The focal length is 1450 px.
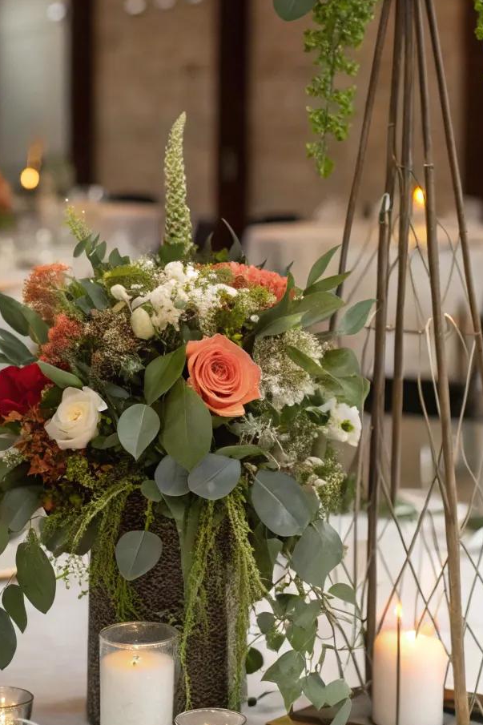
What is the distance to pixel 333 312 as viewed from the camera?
1.37 m

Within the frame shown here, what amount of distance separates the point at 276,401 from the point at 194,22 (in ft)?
40.0

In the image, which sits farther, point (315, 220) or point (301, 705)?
point (315, 220)

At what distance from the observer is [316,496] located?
1313 millimetres

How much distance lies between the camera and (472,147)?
938cm

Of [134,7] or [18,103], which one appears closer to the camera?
[134,7]

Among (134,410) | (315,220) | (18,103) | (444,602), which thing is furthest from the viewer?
(18,103)

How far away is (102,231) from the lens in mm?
9289

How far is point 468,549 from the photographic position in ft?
6.67

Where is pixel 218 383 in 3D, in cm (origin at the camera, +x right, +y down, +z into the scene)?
(-2, 2, 124)

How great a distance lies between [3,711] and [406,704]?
404 millimetres

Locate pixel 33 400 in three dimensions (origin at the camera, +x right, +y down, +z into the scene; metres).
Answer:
(-0.19, 0.03, 1.31)

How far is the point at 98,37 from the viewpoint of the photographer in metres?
15.2

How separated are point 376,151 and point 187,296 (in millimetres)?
9485

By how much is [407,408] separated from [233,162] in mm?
9347

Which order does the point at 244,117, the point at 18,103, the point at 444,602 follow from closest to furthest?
the point at 444,602
the point at 244,117
the point at 18,103

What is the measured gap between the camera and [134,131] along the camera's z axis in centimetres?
1454

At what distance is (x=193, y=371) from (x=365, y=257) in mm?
4831

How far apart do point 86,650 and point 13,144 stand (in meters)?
17.4

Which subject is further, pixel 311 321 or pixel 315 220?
pixel 315 220

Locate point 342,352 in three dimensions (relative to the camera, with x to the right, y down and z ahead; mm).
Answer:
(93, -9, 1350)

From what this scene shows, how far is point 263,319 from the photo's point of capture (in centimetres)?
131

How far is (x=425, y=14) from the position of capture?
138 cm
